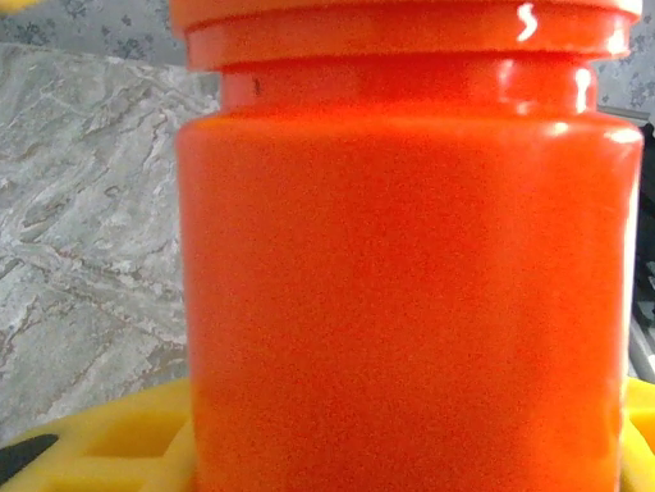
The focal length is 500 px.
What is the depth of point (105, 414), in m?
0.07
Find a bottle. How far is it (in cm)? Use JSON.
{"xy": [407, 277], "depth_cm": 4.8}
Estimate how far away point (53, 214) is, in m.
0.41
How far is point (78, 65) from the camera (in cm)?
56.4
